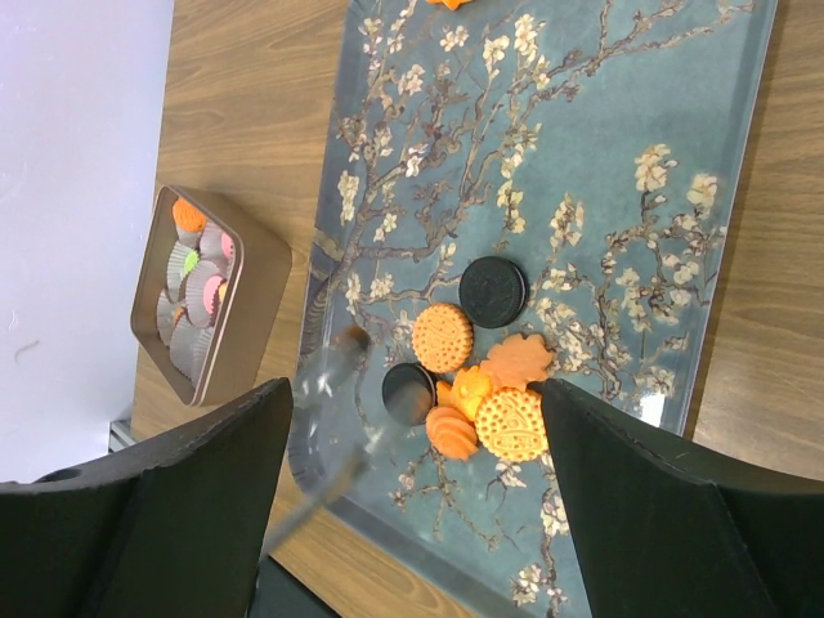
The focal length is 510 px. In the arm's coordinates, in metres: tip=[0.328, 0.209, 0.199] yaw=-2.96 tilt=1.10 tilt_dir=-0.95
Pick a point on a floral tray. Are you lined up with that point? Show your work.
Floral tray: pixel (618, 193)
Going straight down, the gripper lands at: (616, 352)
Gap right in the picture ≈ 0.004 m
Gap up in the picture ≈ 0.090 m
Picture right, in the arm's axes = (cos(yaw), sin(yaw)) = (cos(-2.96), sin(-2.96)) = (-0.984, -0.181)
Picture up, in the arm's axes = (-sin(yaw), cos(yaw)) = (0.181, -0.984)
Move = gap right × picture right + gap up × picture up = 0.004 × (-0.984, -0.181) + 0.090 × (0.181, -0.984) = (0.012, -0.089) m
Target = tip + move = (0.328, 0.209) + (0.012, -0.089) = (0.340, 0.120) m
Length of the move = √(0.012² + (-0.089)²) = 0.090 m
Lined up (within 0.02 m)? 0.090 ≥ 0.02, so no
